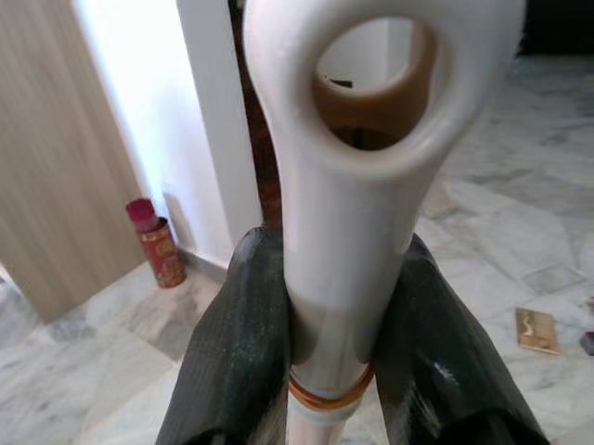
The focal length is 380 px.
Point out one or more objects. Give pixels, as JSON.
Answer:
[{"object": "cream broom handle", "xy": [356, 213]}]

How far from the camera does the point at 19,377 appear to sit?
3.314ft

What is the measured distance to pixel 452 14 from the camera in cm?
5.6

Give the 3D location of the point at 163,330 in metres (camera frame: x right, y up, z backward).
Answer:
(-0.399, -0.320, -1.102)

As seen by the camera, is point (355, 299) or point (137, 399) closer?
point (355, 299)

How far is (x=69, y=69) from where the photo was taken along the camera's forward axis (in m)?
1.019

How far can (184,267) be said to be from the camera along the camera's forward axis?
1288 mm

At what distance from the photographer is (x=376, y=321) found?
72 millimetres

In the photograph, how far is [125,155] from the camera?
47.82 inches

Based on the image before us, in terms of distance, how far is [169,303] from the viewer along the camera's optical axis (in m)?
1.194

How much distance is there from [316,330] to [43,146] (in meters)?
1.199

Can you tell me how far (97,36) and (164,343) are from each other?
0.835 metres

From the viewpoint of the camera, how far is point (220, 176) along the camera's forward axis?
98.2 centimetres

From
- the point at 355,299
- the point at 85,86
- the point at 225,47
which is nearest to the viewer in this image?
the point at 355,299

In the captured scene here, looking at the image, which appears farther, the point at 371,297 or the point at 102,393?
the point at 102,393

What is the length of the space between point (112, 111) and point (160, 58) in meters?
0.347

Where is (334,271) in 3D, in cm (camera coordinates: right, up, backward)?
(0.5, -0.8, -6.1)
